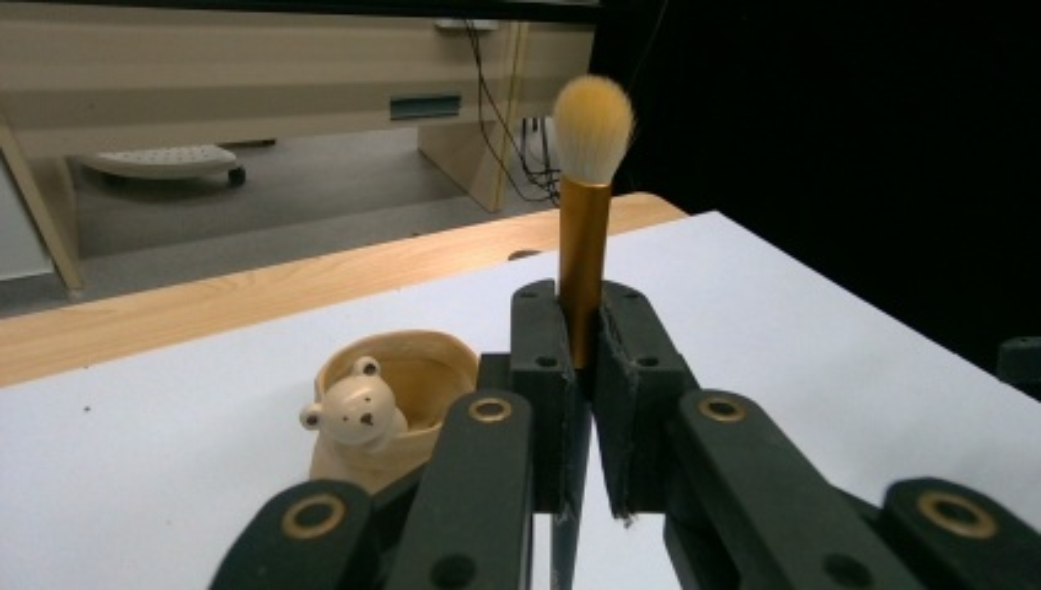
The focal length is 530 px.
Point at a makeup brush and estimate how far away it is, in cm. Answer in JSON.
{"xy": [590, 109], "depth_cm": 8.1}
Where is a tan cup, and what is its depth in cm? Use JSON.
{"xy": [428, 362], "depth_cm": 27.8}
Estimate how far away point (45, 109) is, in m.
1.075
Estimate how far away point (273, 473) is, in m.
0.282
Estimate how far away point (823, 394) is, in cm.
39.2
